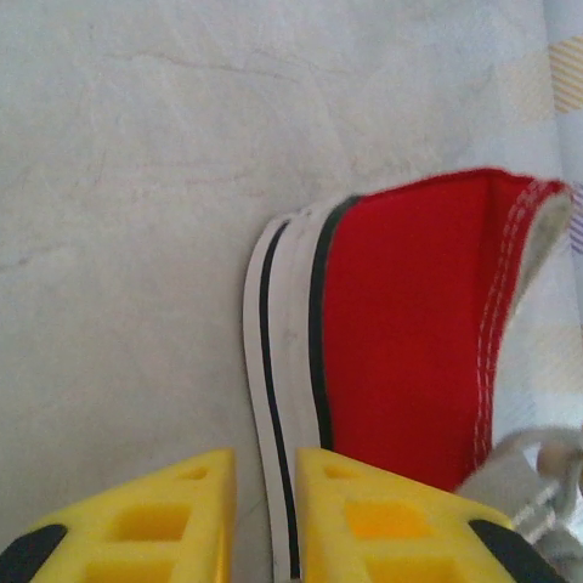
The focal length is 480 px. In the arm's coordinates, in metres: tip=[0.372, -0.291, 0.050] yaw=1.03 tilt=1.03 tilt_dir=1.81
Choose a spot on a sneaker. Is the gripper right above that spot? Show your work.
Sneaker: pixel (383, 296)
Spot straight below the gripper: (171, 459)
Gap right in the image ≈ 0.025 m
Gap up in the image ≈ 0.037 m
Image right, in the arm's axes = (cos(yaw), sin(yaw)) = (cos(1.03), sin(1.03)) = (0.515, 0.857)
Image up, in the arm's axes = (-sin(yaw), cos(yaw)) = (-0.857, 0.515)
Move = gap right · image right + gap up · image up = 0.025 · (0.515, 0.857) + 0.037 · (-0.857, 0.515) = (-0.019, 0.040) m
Goal = tip + move = (0.372, -0.291) + (-0.019, 0.040) = (0.353, -0.251) m
Length of the move = √((-0.019)² + 0.040²) = 0.044 m
Lined up (within 0.02 m)? 0.044 ≥ 0.02, so no
